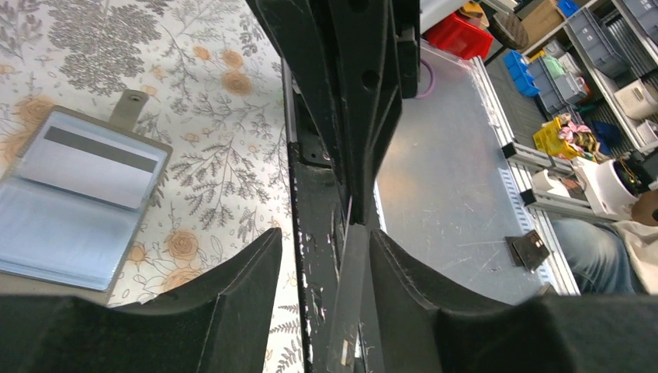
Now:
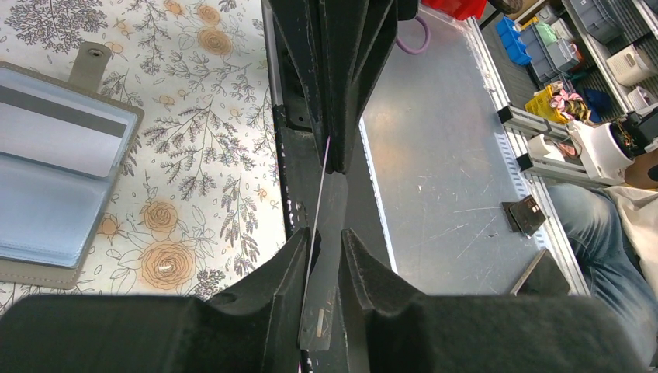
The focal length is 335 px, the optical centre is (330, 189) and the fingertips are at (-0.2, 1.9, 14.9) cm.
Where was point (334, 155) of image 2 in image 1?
[356, 212]
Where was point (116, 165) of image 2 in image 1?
[146, 197]
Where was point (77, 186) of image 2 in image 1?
[113, 216]
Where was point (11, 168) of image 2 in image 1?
[58, 200]
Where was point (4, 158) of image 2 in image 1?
[53, 190]
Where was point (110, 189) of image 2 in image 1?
[140, 220]
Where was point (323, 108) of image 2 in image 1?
[345, 172]
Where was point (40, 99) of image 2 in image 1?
[86, 138]
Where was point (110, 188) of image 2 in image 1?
[140, 218]
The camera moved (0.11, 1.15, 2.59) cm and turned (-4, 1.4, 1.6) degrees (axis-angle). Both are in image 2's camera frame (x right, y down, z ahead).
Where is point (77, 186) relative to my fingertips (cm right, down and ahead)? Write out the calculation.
Match in image 1: (113, 216)
Lens distortion: small
Without the rotation = (113, 216) rotated by (4, -1.4, -1.6) degrees = (103, 199)
Parallax in x = 103 - 77 = 26 px
Pixels from centre = 103 - 330 = -227 px
Depth = (focal length × move right - pixels from centre × move ahead) / parallax = (335 × 0.11 - (-227) × 2.59) / 26 = (36.85 - (-587.93)) / 26 = 624.78 / 26 = 24.0 cm
Right of the camera ≈ -18.4 cm
Down from the camera ≈ -0.3 cm
Offset = (right, down, depth) - fingertips = (-18.4, -0.3, 24.0) - (-0.2, 1.9, 14.9) = (-18.2, -2.2, 9.1) cm
Between the fingers? no
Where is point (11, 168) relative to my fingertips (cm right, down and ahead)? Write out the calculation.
Match in image 1: (58, 200)
Lens distortion: small
Without the rotation = (58, 200) rotated by (4, -1.4, -1.6) degrees = (44, 184)
Parallax in x = 44 - 11 = 33 px
Pixels from centre = 44 - 330 = -286 px
Depth = (focal length × move right - pixels from centre × move ahead) / parallax = (335 × 0.11 - (-286) × 2.59) / 33 = (36.85 - (-740.74)) / 33 = 777.59 / 33 = 23.6 cm
Right of the camera ≈ -22.8 cm
Down from the camera ≈ -1.5 cm
Offset = (right, down, depth) - fingertips = (-22.8, -1.5, 23.6) - (-0.2, 1.9, 14.9) = (-22.6, -3.4, 8.7) cm
Between the fingers? no
